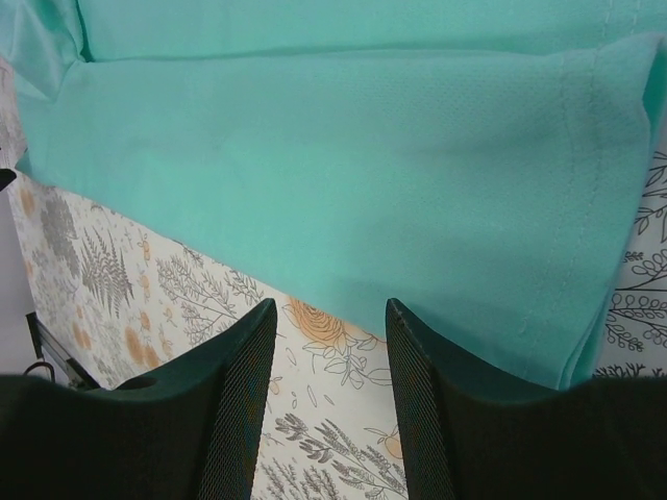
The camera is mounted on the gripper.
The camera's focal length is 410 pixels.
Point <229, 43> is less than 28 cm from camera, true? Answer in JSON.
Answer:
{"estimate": true}
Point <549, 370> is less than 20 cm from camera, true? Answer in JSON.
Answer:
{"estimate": true}
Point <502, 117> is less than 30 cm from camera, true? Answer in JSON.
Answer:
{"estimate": true}
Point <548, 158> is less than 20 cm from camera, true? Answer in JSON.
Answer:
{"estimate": true}
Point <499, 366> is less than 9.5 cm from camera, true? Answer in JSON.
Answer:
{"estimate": false}
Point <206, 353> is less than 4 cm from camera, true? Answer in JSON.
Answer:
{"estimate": false}
